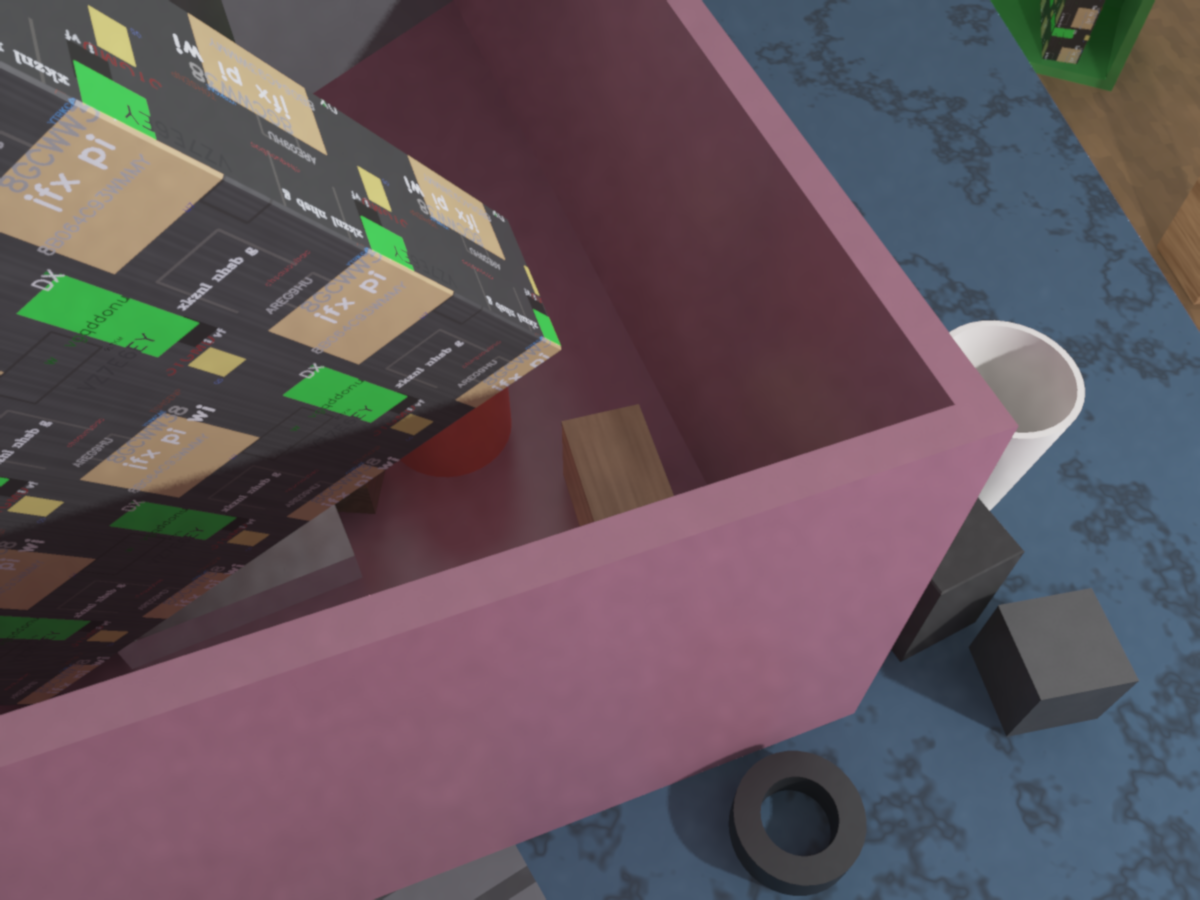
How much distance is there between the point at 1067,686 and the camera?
441 millimetres

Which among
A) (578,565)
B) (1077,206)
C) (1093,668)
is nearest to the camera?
(578,565)

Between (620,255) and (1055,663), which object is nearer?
(1055,663)

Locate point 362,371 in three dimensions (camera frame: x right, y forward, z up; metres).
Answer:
(-0.074, 0.334, 0.025)

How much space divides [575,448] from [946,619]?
7.22 inches

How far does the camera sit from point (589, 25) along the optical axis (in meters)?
0.506

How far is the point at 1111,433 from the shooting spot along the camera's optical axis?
569 mm

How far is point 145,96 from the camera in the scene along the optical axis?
0.234 m

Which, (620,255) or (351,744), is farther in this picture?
(620,255)

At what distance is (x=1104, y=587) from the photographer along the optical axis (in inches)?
20.34

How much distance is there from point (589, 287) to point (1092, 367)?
286mm

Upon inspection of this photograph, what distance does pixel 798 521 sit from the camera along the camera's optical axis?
294 millimetres

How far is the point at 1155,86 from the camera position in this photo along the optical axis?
183.7 cm

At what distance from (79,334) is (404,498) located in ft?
0.893

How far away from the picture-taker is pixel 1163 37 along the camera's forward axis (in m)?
1.918

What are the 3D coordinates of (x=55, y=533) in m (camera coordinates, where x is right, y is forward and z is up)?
(-0.180, 0.351, -0.028)

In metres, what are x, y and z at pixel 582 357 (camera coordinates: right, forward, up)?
(-0.010, 0.590, 0.051)

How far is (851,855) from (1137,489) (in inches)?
10.14

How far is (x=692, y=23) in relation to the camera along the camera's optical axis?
402mm

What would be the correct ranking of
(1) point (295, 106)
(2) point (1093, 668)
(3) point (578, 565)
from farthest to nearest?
(2) point (1093, 668)
(1) point (295, 106)
(3) point (578, 565)

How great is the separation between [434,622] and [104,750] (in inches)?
3.23

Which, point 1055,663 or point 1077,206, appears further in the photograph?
point 1077,206

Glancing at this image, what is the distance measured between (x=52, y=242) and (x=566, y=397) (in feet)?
1.146
